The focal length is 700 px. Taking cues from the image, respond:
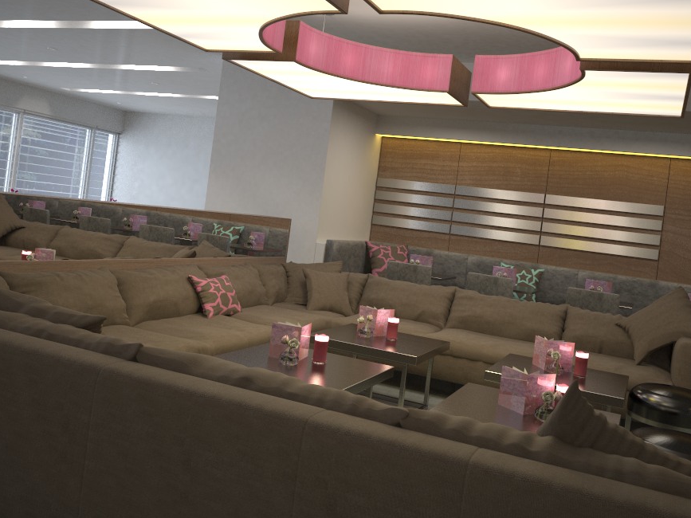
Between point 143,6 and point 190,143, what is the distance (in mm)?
9633

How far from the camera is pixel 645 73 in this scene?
3137 millimetres

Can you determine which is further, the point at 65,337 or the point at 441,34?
the point at 441,34

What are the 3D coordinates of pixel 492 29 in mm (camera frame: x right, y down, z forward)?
(1021, -1590, 4768)

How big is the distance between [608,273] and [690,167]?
3.96ft

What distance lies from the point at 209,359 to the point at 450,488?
2.65 feet

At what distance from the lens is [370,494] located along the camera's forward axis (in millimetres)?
1588

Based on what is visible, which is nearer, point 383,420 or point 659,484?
point 659,484

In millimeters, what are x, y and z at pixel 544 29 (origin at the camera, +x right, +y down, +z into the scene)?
(768, -882, 2654)

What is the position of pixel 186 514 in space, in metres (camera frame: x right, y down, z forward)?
(-0.39, 0.63, 1.79)

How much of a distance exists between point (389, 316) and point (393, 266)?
1.66 metres

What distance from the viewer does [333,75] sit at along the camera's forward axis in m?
4.02

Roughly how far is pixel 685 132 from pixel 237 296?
165 inches

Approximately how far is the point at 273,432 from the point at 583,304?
412 cm

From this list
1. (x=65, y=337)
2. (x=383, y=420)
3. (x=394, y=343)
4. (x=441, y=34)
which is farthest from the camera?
(x=441, y=34)

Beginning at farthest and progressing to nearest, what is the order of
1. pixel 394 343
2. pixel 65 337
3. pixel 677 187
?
pixel 677 187, pixel 394 343, pixel 65 337

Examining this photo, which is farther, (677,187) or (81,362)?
(677,187)

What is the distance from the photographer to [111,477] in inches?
74.0

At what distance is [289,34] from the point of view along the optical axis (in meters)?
3.77

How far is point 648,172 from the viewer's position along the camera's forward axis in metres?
6.47

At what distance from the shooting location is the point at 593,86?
353cm

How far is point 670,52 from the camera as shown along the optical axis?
2.76m

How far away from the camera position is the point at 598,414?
1.64 meters
